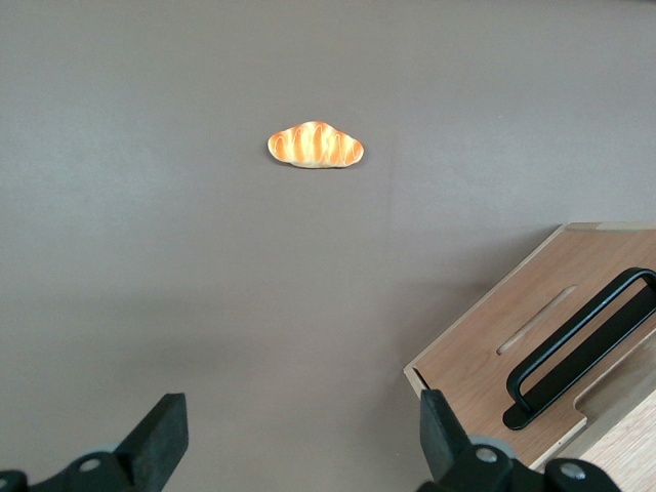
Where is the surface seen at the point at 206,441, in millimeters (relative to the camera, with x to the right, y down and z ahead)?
(-188, 287, 598)

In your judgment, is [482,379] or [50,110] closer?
[482,379]

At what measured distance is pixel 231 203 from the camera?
1.902ft

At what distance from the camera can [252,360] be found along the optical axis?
0.59m

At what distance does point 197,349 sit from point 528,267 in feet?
1.64

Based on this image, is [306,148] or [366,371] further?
[366,371]

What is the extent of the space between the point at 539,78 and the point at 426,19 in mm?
189

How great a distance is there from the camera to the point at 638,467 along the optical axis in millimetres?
286

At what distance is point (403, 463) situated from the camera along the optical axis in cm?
61.2

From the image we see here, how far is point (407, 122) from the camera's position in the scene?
584mm

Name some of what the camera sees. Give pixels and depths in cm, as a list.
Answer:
- top drawer (615, 384): 31.2 cm

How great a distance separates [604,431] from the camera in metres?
0.29

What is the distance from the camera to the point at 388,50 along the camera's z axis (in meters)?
0.58

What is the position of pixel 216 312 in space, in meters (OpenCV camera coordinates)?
(-0.169, 0.089, 0.588)

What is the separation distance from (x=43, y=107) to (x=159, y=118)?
0.534 feet

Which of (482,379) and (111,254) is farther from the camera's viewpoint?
(111,254)

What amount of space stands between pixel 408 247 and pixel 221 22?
424mm

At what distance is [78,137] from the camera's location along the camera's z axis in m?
0.57
